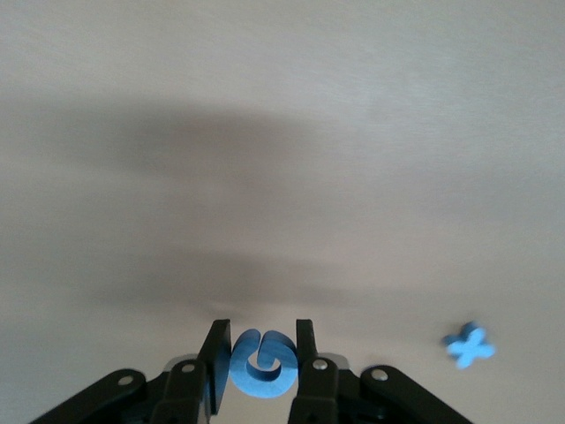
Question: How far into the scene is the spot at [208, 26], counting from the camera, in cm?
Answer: I'd say 17.5 centimetres.

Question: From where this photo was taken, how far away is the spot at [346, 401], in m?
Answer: Estimated at 0.105 metres.

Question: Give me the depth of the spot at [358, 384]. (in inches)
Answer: Estimated at 4.4 inches.

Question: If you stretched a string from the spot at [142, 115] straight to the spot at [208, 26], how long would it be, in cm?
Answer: roughly 5.9 centimetres

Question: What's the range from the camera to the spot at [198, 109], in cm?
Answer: Close to 18.7 centimetres.

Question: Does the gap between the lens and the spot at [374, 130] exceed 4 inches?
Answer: Yes.

